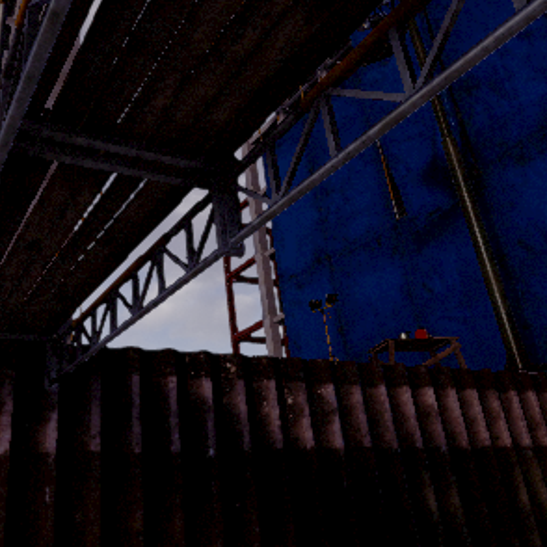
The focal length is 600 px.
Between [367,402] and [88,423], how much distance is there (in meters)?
4.37

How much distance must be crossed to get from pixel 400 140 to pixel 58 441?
67.4 ft

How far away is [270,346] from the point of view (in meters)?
33.8

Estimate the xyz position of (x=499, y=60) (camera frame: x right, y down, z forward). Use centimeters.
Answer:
(767, -745, 2124)

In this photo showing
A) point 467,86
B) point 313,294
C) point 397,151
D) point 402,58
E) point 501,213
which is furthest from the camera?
point 313,294

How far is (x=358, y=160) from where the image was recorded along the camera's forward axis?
26673 millimetres

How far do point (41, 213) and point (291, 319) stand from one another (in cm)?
2583

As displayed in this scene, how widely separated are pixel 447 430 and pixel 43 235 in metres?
7.80

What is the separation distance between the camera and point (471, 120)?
21992 millimetres

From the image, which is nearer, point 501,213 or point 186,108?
point 186,108

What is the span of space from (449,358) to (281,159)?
14.2 m

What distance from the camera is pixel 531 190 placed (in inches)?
787

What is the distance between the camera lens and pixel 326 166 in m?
2.87

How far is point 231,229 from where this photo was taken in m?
3.57

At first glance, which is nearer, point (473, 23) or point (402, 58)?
point (402, 58)

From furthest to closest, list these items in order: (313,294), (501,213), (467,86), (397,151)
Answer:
1. (313,294)
2. (397,151)
3. (467,86)
4. (501,213)

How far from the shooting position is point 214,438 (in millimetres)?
7598

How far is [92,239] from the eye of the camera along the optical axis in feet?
14.5

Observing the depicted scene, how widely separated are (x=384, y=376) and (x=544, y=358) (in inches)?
446

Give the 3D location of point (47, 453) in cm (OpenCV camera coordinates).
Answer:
(-245, 192, 637)

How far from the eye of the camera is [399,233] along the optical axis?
24.4 meters

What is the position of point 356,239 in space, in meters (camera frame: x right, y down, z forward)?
(3.42, -1.62, 26.33)

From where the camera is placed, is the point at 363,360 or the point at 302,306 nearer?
the point at 363,360
